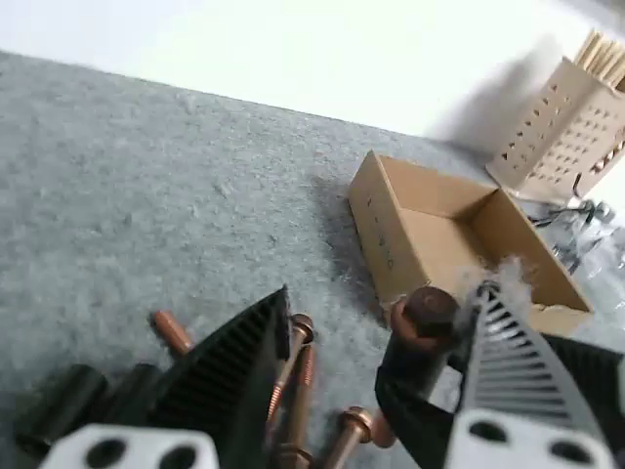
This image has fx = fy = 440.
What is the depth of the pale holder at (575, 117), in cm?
50.1
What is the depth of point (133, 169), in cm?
31.9
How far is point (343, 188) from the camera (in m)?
0.413
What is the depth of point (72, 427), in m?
0.173
